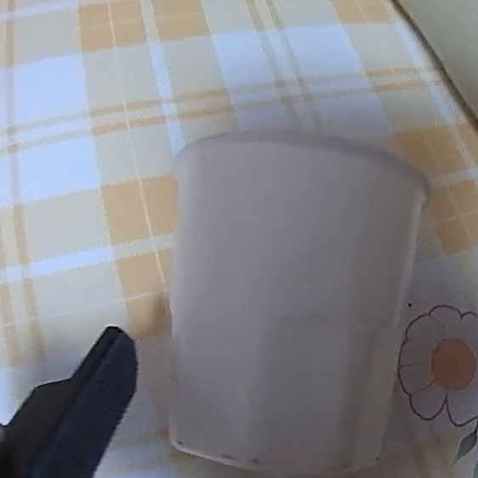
(1) Any idea how wide the small white cup located at (296, 239) is (m)? Number only.
Solution: 0.050
